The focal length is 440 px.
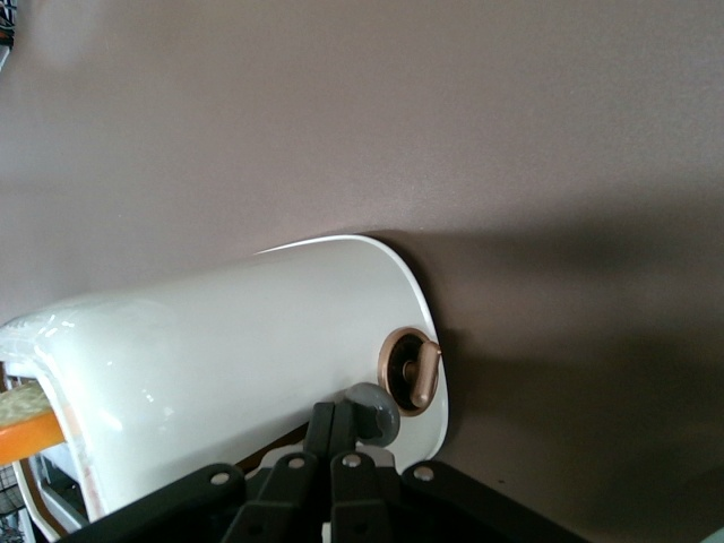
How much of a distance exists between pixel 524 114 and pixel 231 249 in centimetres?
24.9

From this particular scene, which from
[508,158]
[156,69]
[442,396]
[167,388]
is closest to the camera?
[167,388]

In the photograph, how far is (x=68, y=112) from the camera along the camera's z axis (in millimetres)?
543

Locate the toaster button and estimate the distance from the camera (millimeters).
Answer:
(373, 413), 157 millimeters

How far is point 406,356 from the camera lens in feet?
0.640

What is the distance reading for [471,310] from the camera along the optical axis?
21.6cm

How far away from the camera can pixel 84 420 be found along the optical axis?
0.126 m

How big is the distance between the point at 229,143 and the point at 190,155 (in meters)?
0.061

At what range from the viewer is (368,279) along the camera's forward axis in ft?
0.653

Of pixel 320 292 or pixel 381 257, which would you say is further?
pixel 381 257

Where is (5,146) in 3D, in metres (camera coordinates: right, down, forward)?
(-0.657, -0.229, 0.785)

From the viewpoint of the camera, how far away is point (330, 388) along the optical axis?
0.535 ft

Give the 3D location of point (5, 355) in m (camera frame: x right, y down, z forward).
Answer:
(-0.173, 0.040, 0.207)

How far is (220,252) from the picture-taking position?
0.365 metres

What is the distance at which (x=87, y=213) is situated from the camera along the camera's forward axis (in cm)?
56.7

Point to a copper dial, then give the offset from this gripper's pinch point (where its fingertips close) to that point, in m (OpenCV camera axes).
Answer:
(413, 371), offset (0.030, -0.010, 0.036)

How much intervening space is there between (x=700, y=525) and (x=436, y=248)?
15.4 centimetres

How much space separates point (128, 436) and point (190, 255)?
0.298 meters

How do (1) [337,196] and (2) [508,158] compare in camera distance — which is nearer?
(2) [508,158]
